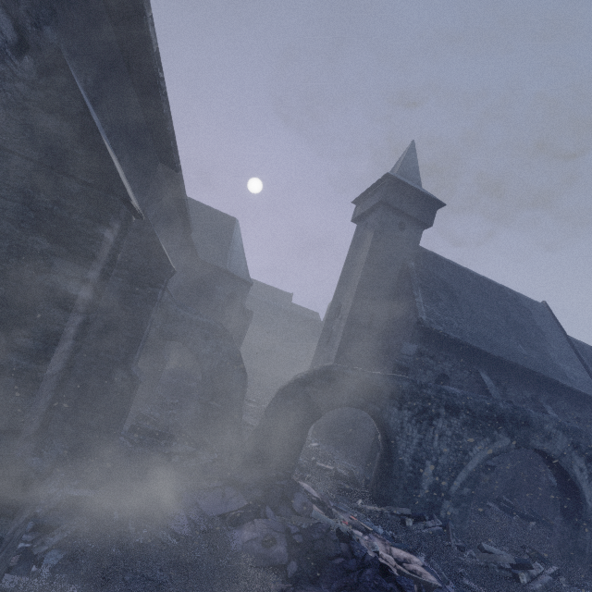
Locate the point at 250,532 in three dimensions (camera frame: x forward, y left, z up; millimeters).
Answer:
(5934, 918, -4738)

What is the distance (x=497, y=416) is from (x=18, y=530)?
1237 centimetres

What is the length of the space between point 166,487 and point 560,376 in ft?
67.4

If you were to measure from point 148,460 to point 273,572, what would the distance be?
11.8ft

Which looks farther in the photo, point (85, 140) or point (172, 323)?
point (172, 323)

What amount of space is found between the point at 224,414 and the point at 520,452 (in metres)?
15.9

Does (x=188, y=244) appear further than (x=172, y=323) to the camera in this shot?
Yes

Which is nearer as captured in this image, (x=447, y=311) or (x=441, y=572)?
(x=441, y=572)

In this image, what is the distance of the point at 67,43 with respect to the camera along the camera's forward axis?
3.25 m

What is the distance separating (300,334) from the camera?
3953cm

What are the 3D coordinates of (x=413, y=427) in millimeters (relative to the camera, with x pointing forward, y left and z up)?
(9719, -3842, -4328)

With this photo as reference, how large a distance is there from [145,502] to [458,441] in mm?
9477

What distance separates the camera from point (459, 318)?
16.2 meters

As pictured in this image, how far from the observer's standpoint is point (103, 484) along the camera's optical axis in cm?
614

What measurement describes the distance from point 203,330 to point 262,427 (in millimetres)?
3662

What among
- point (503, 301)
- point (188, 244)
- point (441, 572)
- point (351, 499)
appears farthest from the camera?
point (503, 301)

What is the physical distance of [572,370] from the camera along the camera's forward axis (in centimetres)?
1784

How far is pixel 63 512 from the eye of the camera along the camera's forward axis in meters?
4.95

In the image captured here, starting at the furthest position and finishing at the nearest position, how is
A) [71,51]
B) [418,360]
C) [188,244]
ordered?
[188,244]
[418,360]
[71,51]

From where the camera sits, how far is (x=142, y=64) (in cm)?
412

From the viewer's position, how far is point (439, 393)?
10.1 m

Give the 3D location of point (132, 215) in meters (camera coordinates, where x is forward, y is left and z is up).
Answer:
(3.66, 2.02, 0.99)

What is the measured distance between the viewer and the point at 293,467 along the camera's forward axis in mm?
8961
